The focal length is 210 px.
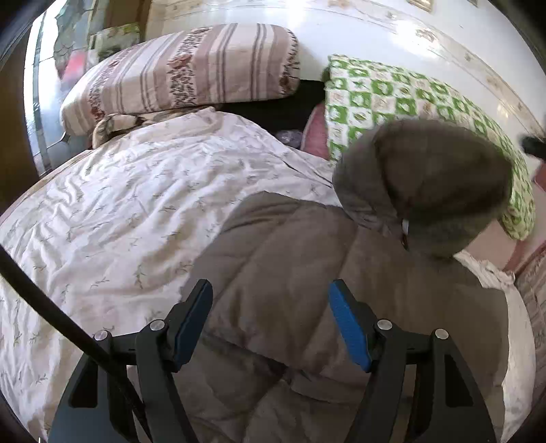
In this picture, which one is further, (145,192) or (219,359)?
(145,192)

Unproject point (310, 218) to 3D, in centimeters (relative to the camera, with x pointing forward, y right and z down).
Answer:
(22.2, 4.1, -0.9)

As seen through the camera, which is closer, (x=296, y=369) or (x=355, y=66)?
(x=296, y=369)

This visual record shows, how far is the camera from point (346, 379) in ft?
0.374

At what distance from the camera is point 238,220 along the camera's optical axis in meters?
0.218

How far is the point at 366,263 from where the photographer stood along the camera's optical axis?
17.8 cm

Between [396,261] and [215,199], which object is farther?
[215,199]

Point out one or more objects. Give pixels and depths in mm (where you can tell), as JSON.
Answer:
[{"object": "striped pillow", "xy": [184, 72], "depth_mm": 351}, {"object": "black cable", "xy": [51, 307]}, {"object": "white floral bedspread", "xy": [119, 211], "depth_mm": 249}, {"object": "green checked pillow", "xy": [392, 95], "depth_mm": 302}, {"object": "grey-brown padded hooded jacket", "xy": [307, 256], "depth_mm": 178}]

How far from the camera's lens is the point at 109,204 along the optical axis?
9.93 inches

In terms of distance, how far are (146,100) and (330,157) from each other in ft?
1.530

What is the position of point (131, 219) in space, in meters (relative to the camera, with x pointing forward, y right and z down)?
(0.243, -0.194, -0.011)

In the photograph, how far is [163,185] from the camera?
31.0cm

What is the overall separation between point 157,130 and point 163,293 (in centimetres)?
39.6

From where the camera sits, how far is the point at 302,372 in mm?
125

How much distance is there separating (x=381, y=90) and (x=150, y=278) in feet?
1.602

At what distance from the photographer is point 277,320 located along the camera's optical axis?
13.7cm

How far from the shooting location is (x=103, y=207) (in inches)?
9.68

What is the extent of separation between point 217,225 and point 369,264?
19.5 centimetres
